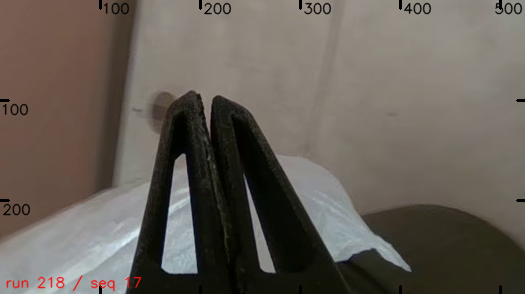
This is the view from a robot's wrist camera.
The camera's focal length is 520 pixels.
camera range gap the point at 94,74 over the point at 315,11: 174 mm
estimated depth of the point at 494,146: 448 mm
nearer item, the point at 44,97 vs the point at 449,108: the point at 449,108
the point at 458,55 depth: 455 mm
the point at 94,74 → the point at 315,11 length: 336 mm
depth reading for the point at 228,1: 591 mm
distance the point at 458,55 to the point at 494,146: 78 mm
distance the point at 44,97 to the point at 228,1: 277 mm
